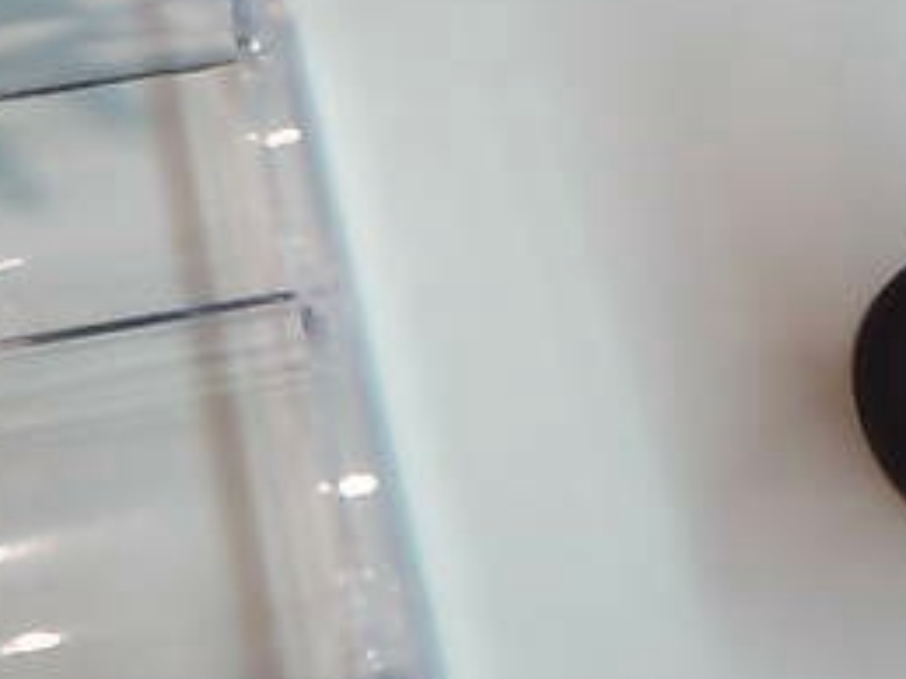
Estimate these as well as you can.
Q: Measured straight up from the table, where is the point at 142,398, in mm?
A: About 0mm
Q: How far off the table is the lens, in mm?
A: About 161mm
